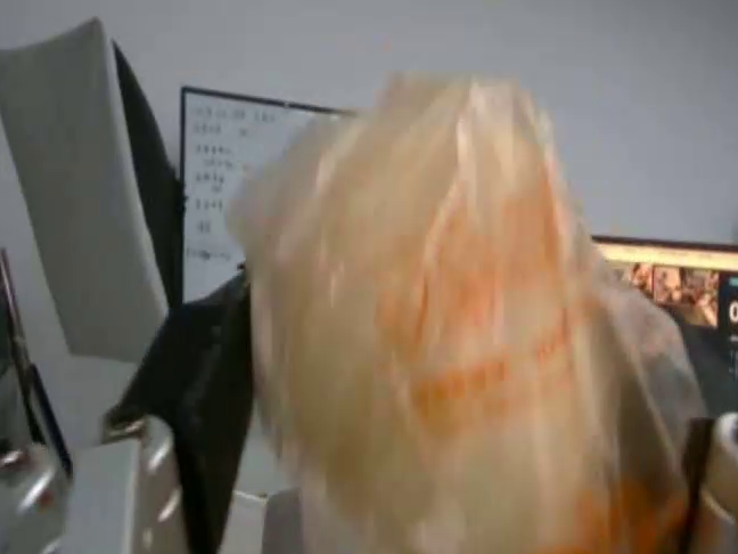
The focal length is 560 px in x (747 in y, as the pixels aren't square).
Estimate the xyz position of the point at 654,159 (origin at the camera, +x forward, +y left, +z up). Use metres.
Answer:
(3.512, -1.822, 0.565)

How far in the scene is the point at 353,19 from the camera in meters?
2.88

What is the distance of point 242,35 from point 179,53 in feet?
0.98

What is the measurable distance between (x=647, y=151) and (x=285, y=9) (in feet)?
7.65

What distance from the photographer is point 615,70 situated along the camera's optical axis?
3.42m

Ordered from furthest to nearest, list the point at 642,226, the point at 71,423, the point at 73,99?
1. the point at 642,226
2. the point at 71,423
3. the point at 73,99

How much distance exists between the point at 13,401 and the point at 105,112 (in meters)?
1.37

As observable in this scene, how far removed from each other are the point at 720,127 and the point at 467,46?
74.95 inches

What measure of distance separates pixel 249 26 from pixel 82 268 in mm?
1467

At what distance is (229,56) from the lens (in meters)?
2.68

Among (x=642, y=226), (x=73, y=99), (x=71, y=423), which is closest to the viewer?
(x=73, y=99)

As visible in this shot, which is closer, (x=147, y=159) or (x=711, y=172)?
(x=147, y=159)

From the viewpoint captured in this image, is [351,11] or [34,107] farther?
[351,11]

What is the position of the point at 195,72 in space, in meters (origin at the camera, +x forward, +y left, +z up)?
(2.626, 0.815, 0.721)

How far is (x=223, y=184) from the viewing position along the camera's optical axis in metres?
2.55

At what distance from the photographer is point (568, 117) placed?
10.817 ft

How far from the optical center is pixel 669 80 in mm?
3541

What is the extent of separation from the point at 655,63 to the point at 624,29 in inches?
11.06

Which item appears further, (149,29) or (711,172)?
(711,172)

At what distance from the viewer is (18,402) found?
2305 mm

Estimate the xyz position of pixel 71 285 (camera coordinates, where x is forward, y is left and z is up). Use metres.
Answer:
(1.615, 0.866, -0.018)

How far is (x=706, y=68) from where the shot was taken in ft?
11.93

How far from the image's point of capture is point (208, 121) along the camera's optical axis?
252.1 centimetres
